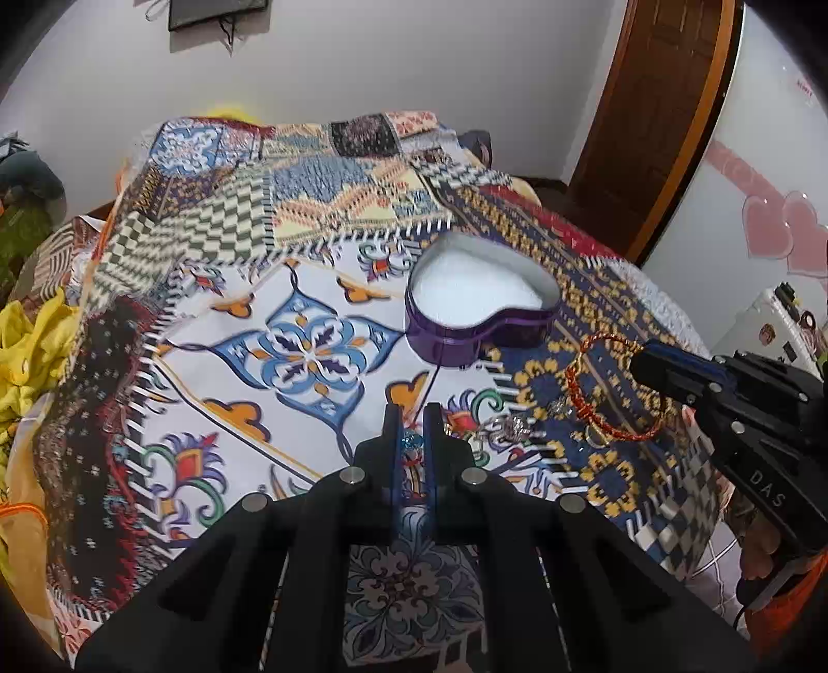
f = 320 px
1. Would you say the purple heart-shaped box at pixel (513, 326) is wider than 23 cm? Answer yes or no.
no
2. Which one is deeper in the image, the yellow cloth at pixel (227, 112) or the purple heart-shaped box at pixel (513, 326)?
yellow cloth
